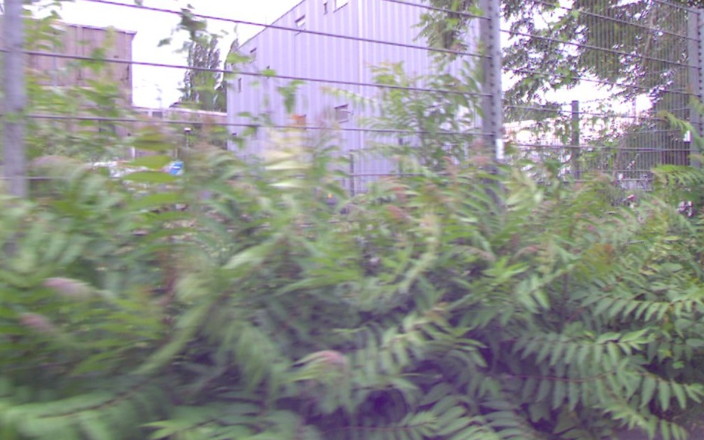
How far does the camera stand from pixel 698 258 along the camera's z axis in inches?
199

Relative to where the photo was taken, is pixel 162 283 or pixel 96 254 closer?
pixel 162 283

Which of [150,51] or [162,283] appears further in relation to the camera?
[162,283]

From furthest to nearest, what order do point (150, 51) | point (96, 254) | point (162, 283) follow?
point (96, 254)
point (162, 283)
point (150, 51)

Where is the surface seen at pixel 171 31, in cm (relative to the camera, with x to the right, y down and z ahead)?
(-68, -68, 274)

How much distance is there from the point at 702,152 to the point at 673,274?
101cm

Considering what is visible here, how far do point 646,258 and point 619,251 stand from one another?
0.44m

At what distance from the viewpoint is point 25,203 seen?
79.1 inches

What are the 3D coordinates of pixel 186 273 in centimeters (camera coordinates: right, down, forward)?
(-163, 49, 733)

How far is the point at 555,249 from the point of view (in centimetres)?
457

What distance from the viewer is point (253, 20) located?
2972 millimetres

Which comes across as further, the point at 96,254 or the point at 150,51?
the point at 96,254

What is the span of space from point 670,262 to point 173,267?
445 centimetres

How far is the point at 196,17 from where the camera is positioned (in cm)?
277

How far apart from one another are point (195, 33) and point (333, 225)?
3.38 ft

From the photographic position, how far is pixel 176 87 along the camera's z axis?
275 centimetres

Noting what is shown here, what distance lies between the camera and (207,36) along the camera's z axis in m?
2.80

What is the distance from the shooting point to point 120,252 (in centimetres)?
1078

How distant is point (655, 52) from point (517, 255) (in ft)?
5.40

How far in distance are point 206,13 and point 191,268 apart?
4.78 m

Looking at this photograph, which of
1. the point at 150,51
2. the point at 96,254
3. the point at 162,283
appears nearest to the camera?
the point at 150,51

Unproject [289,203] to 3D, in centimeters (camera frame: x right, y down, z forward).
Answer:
(-26, -7, 312)

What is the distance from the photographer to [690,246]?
519cm
